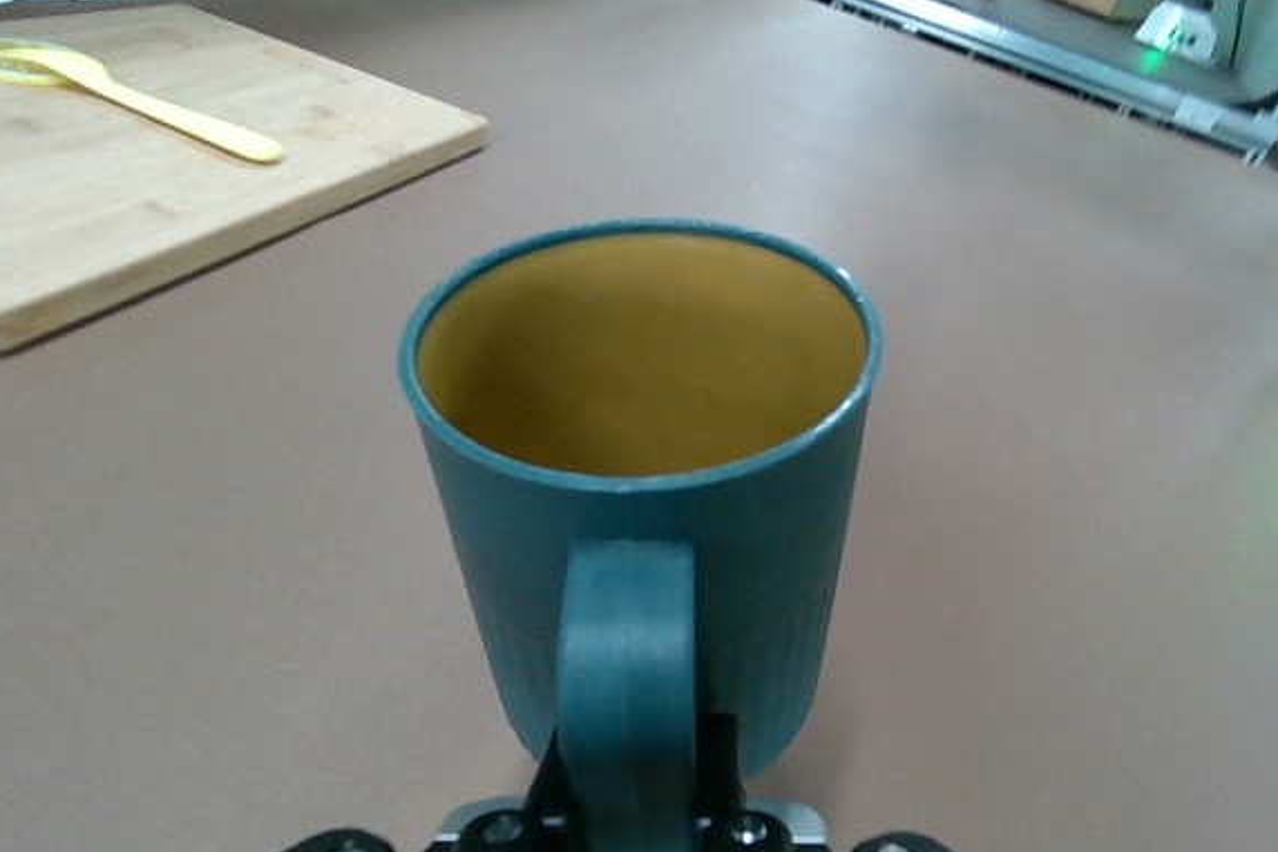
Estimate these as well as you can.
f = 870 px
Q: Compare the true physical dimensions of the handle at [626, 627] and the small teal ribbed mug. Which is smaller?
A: the handle
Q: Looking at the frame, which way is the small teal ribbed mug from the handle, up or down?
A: up
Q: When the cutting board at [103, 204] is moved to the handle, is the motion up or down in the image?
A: down
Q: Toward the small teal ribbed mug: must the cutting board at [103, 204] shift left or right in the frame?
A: right
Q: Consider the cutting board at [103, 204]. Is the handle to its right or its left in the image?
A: right
